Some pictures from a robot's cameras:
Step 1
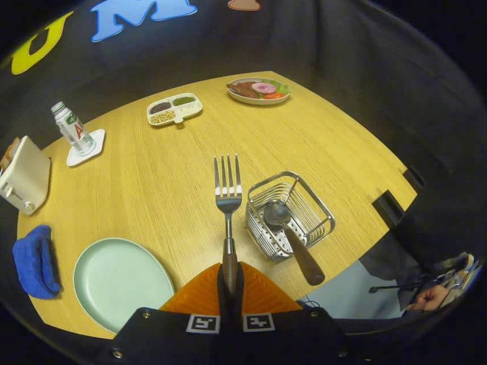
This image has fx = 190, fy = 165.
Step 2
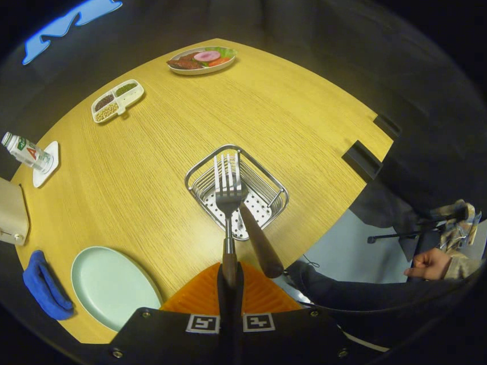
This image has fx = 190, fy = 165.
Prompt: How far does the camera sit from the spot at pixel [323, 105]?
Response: About 355 mm.

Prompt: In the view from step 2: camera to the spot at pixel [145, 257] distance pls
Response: 241 mm from the camera.

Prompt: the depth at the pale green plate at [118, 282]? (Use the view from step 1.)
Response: The depth is 201 mm.

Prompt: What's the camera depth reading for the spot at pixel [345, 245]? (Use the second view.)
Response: Close to 983 mm.

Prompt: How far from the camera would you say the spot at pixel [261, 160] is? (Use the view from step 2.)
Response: Roughly 303 mm.

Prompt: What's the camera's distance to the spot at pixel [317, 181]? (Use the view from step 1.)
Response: Looks like 335 mm.

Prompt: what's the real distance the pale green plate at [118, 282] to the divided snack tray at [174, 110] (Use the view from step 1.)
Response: It's about 477 mm.

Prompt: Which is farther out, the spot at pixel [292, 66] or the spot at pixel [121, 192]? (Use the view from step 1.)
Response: The spot at pixel [292, 66] is deeper.

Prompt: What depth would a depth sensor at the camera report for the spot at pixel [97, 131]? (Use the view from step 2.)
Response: Around 336 mm.

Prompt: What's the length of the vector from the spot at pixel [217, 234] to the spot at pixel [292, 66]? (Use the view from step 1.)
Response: Roughly 854 mm in a straight line.

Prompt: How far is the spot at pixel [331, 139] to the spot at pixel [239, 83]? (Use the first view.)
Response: About 372 mm apart.

